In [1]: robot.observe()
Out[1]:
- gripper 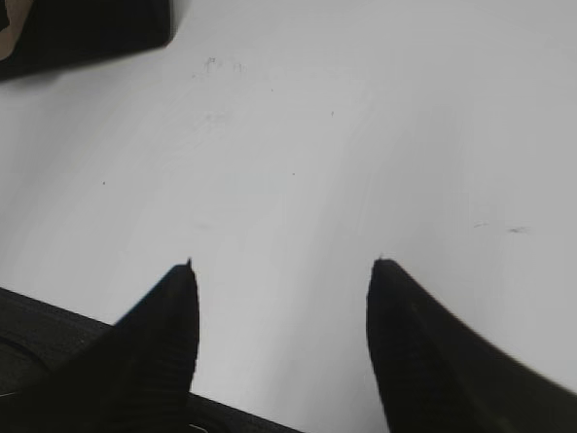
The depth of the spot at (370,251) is 36.0 centimeters.
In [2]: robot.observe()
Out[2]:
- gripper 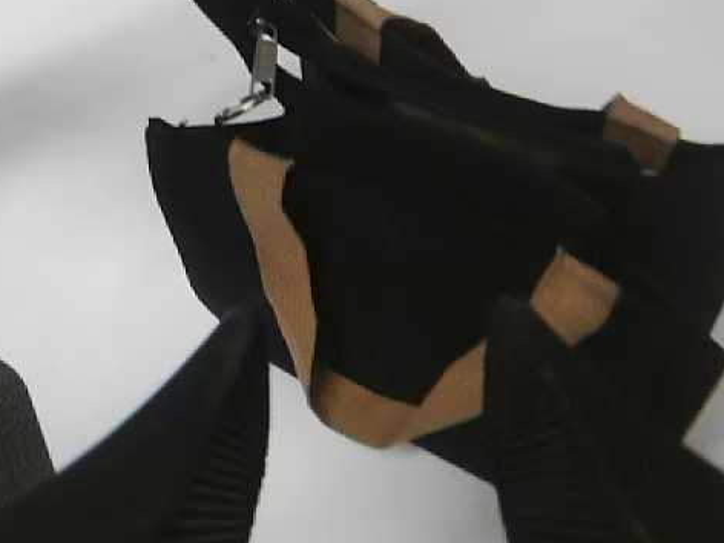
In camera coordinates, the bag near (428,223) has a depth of 29.1 centimeters.
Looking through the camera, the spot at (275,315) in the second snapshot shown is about 37.6 centimeters away.
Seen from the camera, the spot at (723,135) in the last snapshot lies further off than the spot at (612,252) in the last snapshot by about 16.7 centimeters.
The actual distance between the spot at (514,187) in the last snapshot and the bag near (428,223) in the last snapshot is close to 3.9 centimeters.
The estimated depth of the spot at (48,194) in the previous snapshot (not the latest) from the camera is 38.3 centimeters.
